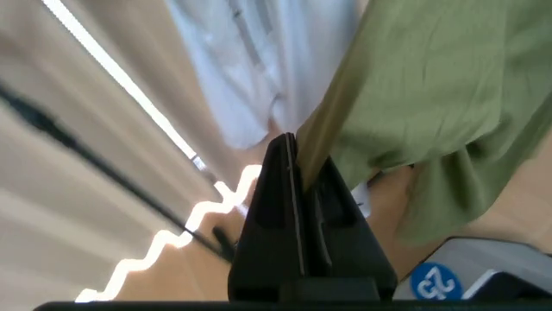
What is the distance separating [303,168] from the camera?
10.5 centimetres

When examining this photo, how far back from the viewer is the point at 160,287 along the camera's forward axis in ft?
3.583

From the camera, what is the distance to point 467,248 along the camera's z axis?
65.6 cm

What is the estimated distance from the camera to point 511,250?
0.627 meters

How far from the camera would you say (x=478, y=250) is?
647 mm

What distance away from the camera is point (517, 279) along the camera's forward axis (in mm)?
594

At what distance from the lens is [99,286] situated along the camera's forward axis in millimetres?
1087

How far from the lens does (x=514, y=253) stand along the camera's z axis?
2.041 feet

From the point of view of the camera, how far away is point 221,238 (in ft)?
3.409
